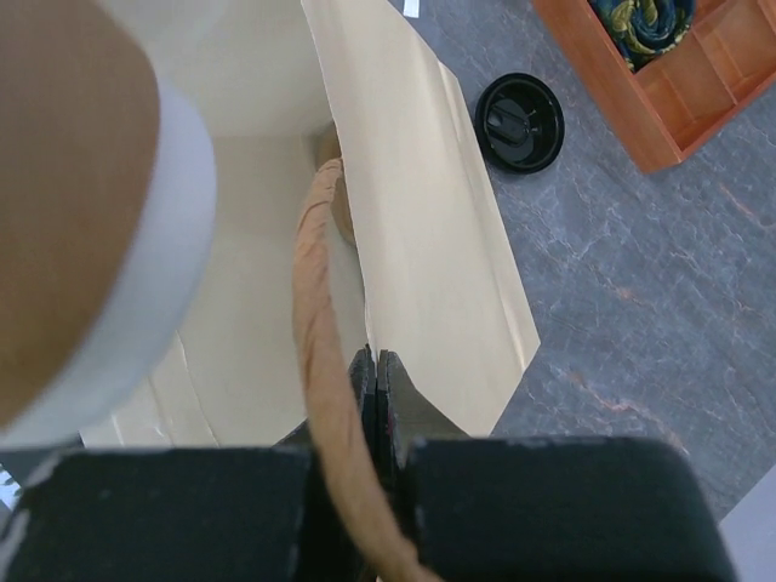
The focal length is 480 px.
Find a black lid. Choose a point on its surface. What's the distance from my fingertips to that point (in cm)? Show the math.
Where the fingertips would meet: at (379, 358), depth ≈ 14.9 cm
Black lid: at (518, 120), depth ≈ 43.9 cm
Forward = object depth - fingertip depth = 43.9 - 14.9 = 29.0 cm
Right of the fingertips ≈ 12.5 cm
Down from the fingertips ≈ -18.0 cm
Distance = sqrt(forward^2 + right^2 + down^2) = sqrt(29.0^2 + 12.5^2 + (-18.0)^2) = 36.3 cm
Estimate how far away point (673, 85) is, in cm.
48.2
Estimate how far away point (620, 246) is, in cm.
47.1
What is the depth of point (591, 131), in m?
0.464
